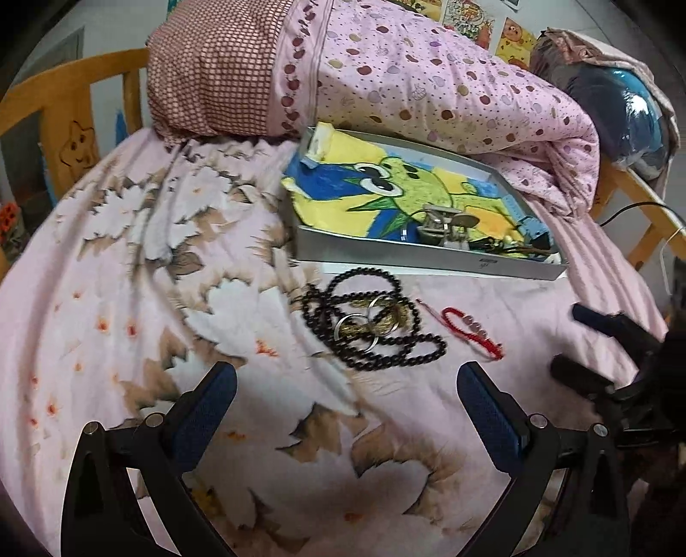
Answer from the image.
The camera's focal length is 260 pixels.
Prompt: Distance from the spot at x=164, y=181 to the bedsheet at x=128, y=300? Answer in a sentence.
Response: As the crow flies, the bedsheet at x=128, y=300 to the spot at x=164, y=181 is 0.169 m.

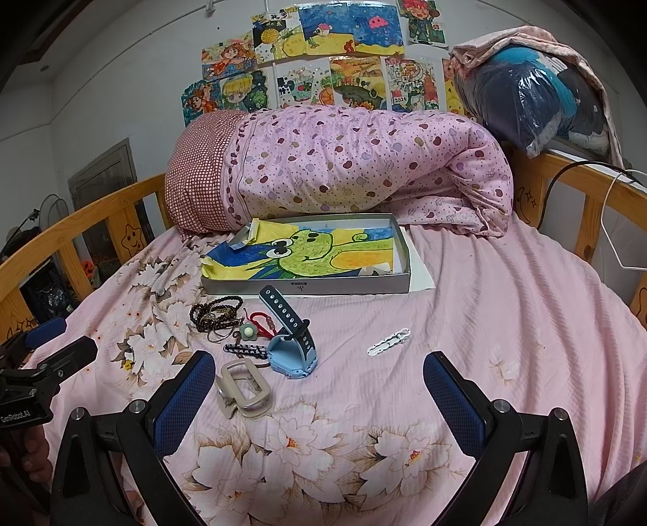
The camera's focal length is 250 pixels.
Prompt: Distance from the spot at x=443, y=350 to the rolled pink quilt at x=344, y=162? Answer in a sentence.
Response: As the crow flies, the rolled pink quilt at x=344, y=162 to the spot at x=443, y=350 is 0.398 m.

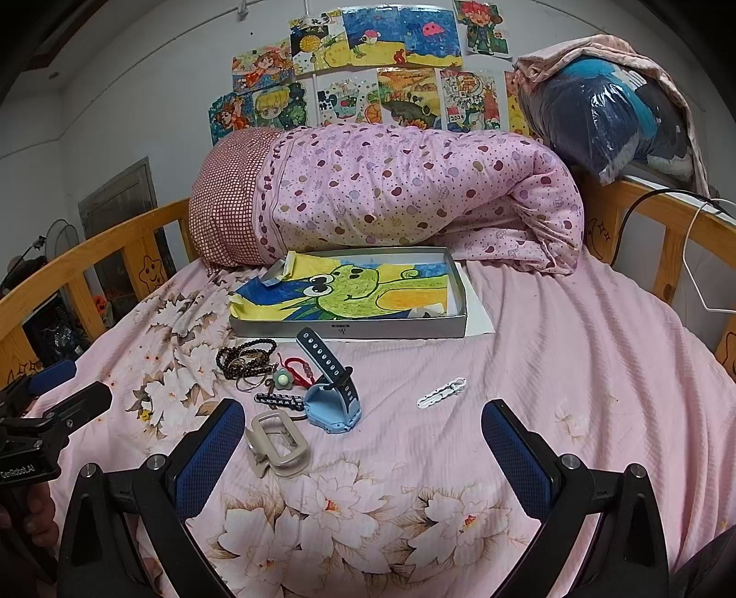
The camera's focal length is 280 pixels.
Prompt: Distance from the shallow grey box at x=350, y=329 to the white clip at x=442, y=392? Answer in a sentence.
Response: As the crow flies, the white clip at x=442, y=392 to the shallow grey box at x=350, y=329 is 0.147 m.

